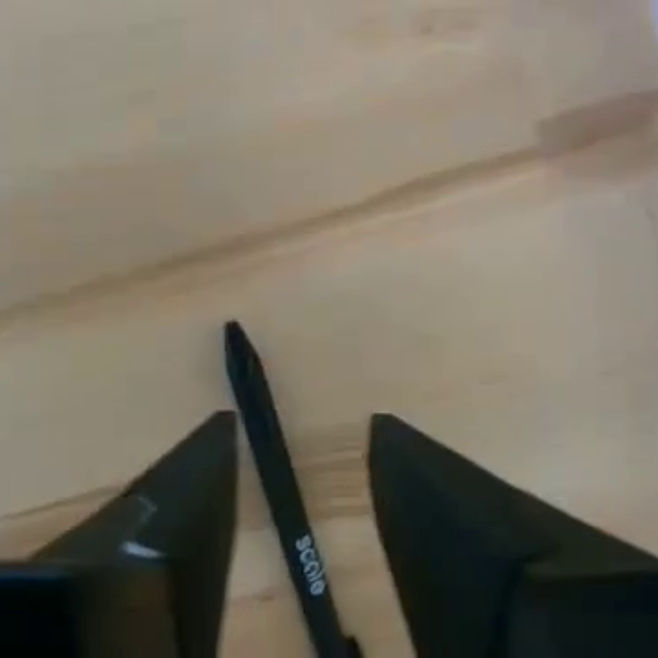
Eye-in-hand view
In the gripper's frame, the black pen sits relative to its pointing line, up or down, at eight centimetres down.
